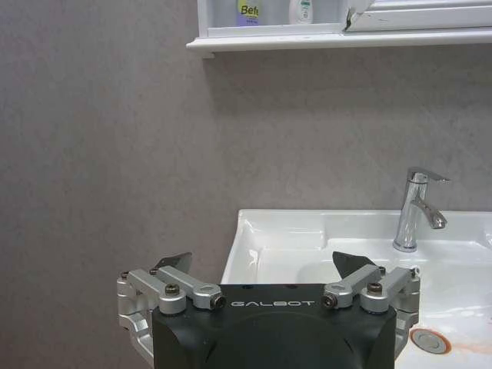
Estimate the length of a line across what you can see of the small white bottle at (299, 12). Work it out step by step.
Physical span ≈ 4.3 cm
Endpoints: (289, 12), (312, 12)
Span in the image = 312 − 289 = 23 px
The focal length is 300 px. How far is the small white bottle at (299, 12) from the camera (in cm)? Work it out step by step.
Distance from the camera = focal length × physical span / span in the image = 300 × 4.3 / 23 = 56.1 cm
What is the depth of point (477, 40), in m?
0.532
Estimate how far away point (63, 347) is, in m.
0.962
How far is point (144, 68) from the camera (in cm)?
69.6
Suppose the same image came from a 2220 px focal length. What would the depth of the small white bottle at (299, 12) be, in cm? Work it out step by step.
Distance from the camera = focal length × physical span / span in the image = 2220 × 4.3 / 23 = 415.0 cm
